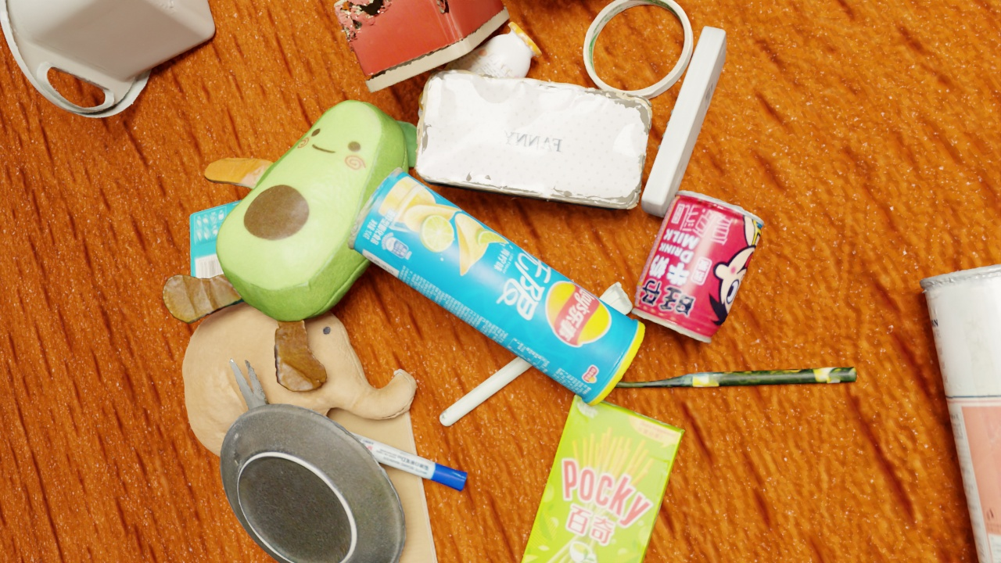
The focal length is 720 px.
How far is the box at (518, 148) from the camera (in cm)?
53.9
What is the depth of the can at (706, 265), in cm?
51.1
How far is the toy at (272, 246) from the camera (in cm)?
58.7
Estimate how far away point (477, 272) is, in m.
0.482
